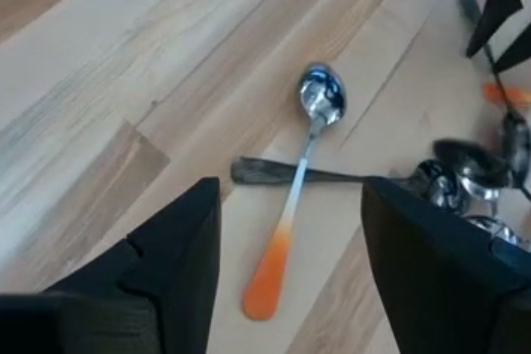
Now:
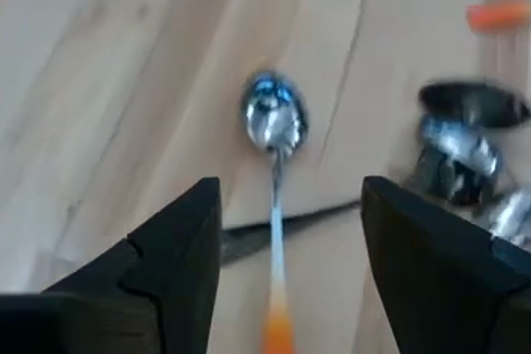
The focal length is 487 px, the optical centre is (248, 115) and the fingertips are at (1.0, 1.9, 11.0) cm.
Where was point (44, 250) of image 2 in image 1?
[128, 121]
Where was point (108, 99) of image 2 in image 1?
[205, 38]
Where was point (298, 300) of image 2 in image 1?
[298, 233]
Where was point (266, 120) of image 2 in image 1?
[314, 98]
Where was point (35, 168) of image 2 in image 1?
[138, 64]
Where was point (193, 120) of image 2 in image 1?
[261, 77]
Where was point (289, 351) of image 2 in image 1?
[281, 266]
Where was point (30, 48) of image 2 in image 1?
out of view
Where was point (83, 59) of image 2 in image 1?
[195, 3]
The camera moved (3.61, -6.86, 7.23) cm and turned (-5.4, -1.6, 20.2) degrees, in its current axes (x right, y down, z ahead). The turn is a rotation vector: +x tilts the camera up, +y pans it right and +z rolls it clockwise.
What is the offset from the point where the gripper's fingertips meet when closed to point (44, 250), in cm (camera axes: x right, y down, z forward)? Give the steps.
Match in image 1: (128, 121)
Lens distortion: small
Without the rotation = (128, 121) rotated by (5.4, 1.6, -20.2) degrees = (144, 115)
Disparity in y = 115 - 250 = -135 px
Pixels from centre = 115 - 115 = 0 px
Depth = (focal length * move down - pixels from centre * move ahead) / disparity = (487 * (-6.86) - 0 * 7.23) / (-135) = (-3340.82 - 0) / (-135) = -3340.82 / (-135) = 24.7 cm
Right of the camera ~ -10.5 cm
Down from the camera ~ 6.9 cm
Offset = (right, down, depth) - fingertips = (-10.5, 6.9, 24.7) - (1.0, 1.9, 11.0) = (-11.5, 5.0, 13.7) cm
Between the fingers? no
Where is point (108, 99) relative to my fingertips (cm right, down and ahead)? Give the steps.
Match in image 1: (205, 38)
Lens distortion: small
Without the rotation = (205, 38) rotated by (5.4, 1.6, -20.2) degrees = (185, 9)
Disparity in y = 9 - 99 = -90 px
Pixels from centre = 9 - 115 = -106 px
Depth = (focal length * move down - pixels from centre * move ahead) / disparity = (487 * (-6.86) - (-106) * 7.23) / (-90) = (-3340.82 - (-766.38)) / (-90) = -2574.44 / (-90) = 28.6 cm
Right of the camera = (x - centre x) * depth / focal length = (108 - 248) * 28.6 / 487 = -8.2 cm
Down from the camera = (y - centre y) * depth / focal length = (99 - 115) * 28.6 / 487 = -0.9 cm
Offset = (right, down, depth) - fingertips = (-8.2, -0.9, 28.6) - (1.0, 1.9, 11.0) = (-9.2, -2.8, 17.6) cm
Between the fingers? no
